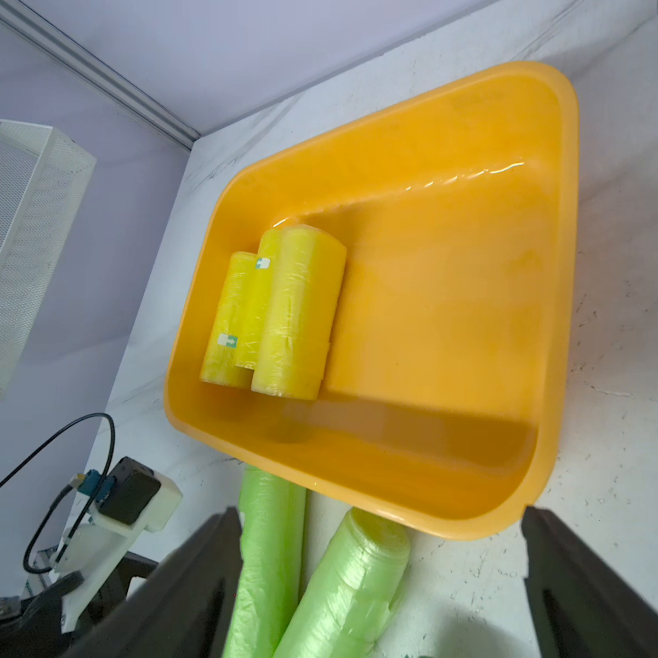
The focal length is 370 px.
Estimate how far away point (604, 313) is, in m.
0.220
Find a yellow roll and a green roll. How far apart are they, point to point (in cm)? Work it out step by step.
Yellow roll: pixel (311, 256), depth ≈ 31.3 cm
Green roll: pixel (347, 606), depth ≈ 21.3 cm
Difference in the image plane ≈ 20.8 cm
Depth difference = 31.3 − 21.3 = 10.0 cm
Distance = √(difference in the image plane² + depth difference²) = √(20.8² + 10.0²) = 23.1 cm
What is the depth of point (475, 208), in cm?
28.8
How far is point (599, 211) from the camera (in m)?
0.237
